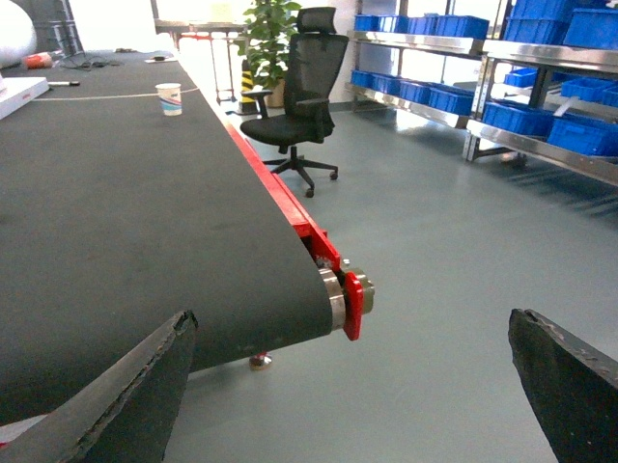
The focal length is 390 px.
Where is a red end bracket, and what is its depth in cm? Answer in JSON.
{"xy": [354, 304], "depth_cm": 49.5}
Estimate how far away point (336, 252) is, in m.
0.546
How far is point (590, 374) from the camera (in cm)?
7.5
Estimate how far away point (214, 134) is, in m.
1.040
